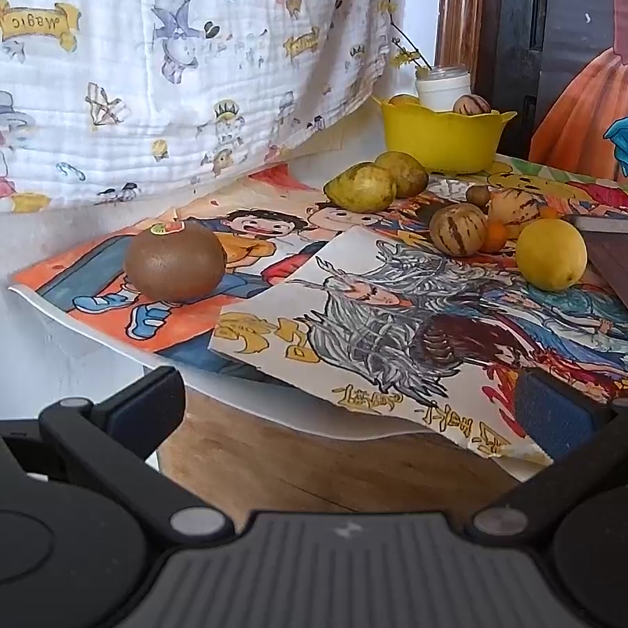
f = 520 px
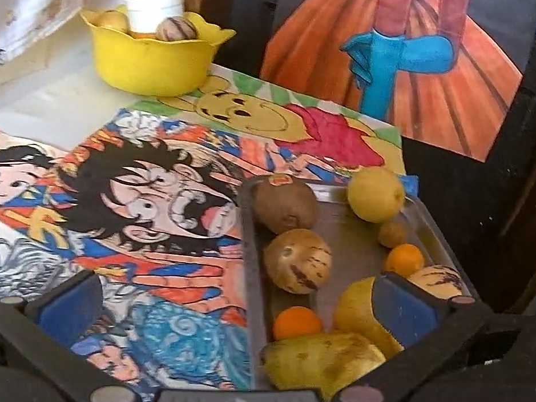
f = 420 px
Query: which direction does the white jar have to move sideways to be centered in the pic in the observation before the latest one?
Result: Left
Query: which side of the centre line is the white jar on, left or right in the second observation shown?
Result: Left
